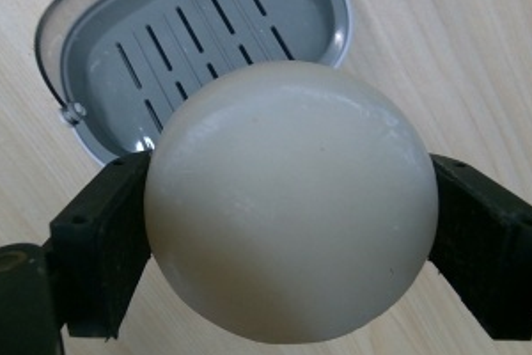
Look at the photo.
Prompt: I'd like to know the width of the cream-white round soap ball.
Response: 2.4 inches.

Prompt: Quick one: depth of the cream-white round soap ball?
Response: 3.0 inches.

Prompt: Compute the norm of the vector from the grey oval holder at (190, 9) to the cream-white round soap ball at (291, 187).
Response: 5.2 inches.

Prompt: Estimate the distance from the camera to the grey oval holder.
Response: 7.1 inches.

